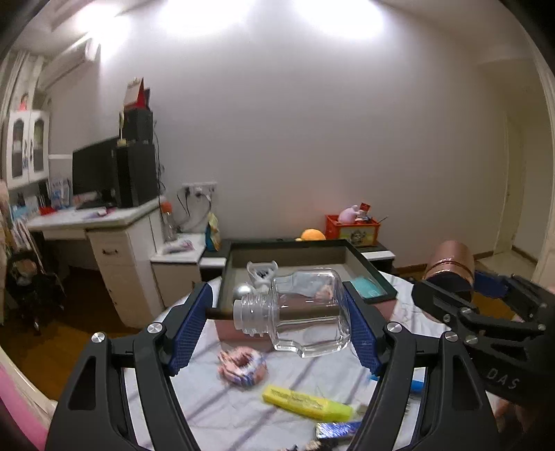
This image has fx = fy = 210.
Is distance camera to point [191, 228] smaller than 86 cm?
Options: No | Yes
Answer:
No
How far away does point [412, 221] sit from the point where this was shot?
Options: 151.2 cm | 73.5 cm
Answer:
151.2 cm
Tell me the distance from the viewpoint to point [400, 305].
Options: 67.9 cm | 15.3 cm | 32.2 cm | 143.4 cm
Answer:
32.2 cm
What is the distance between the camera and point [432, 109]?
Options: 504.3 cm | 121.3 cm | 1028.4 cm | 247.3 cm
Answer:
121.3 cm
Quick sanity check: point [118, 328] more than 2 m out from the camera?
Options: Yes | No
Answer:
No
